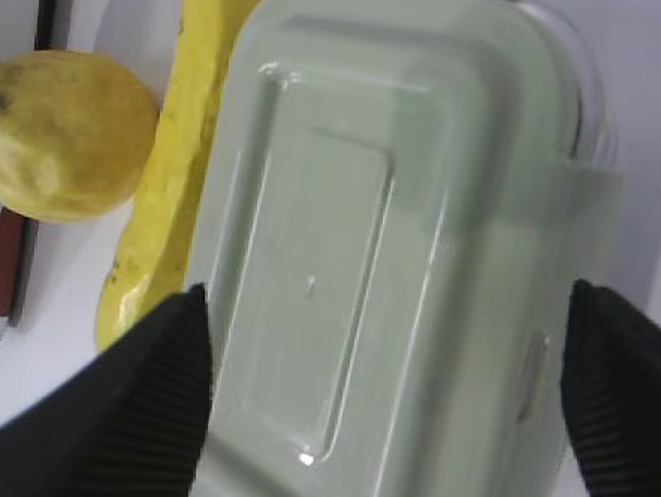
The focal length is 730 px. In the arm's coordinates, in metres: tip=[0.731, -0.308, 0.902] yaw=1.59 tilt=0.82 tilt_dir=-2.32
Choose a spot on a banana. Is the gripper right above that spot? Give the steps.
Banana: pixel (186, 133)
Where the gripper would land: (479, 319)
Offset right in the image: about -0.124 m
Offset up in the image: about 0.054 m
Image right, in the arm's axes = (cos(yaw), sin(yaw)) = (cos(1.59), sin(1.59)) = (-0.019, 1.000)
Image up, in the arm's axes = (-sin(yaw), cos(yaw)) = (-1.000, -0.019)
Move = offset right * image right + offset up * image up = -0.124 * (-0.019, 1.000) + 0.054 * (-1.000, -0.019) = (-0.052, -0.125) m
New position = tip + move = (0.731, -0.308) + (-0.052, -0.125) = (0.679, -0.433) m
Length of the move = sqrt((-0.052)^2 + (-0.125)^2) = 0.135 m
Lined up (within 0.02 m)? 0.135 >= 0.02, so no
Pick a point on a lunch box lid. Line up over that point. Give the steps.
Lunch box lid: pixel (388, 253)
Where the gripper would land: (479, 319)
Offset right in the image: about -0.021 m
Offset up in the image: about 0.013 m
Image right, in the arm's axes = (cos(yaw), sin(yaw)) = (cos(1.59), sin(1.59)) = (-0.019, 1.000)
Image up, in the arm's axes = (-sin(yaw), cos(yaw)) = (-1.000, -0.019)
Move = offset right * image right + offset up * image up = -0.021 * (-0.019, 1.000) + 0.013 * (-1.000, -0.019) = (-0.013, -0.021) m
New position = tip + move = (0.731, -0.308) + (-0.013, -0.021) = (0.718, -0.329) m
Length of the move = sqrt((-0.013)^2 + (-0.021)^2) = 0.025 m
Lined up before moving (within 0.02 m)? 0.025 >= 0.02, so no
